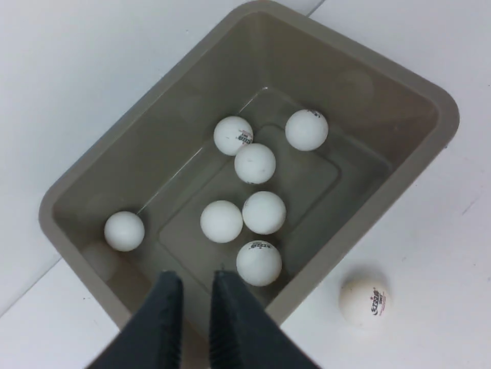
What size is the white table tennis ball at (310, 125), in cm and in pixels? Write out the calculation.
Physical size ~ 3.8 cm
Edge pixels: (291, 145), (321, 115)
Size in the image = sqrt((321 - 291)**2 + (145 - 115)**2) = 42 px
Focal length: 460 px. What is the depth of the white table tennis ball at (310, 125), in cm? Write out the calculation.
Depth = focal length * physical size / size in the image = 460 * 3.8 / 42 = 41.6 cm
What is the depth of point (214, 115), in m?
0.49
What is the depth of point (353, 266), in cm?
40.4
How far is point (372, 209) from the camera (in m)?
0.33
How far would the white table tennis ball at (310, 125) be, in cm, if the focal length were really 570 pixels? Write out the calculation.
Depth = focal length * physical size / size in the image = 570 * 3.8 / 42 = 51.6 cm
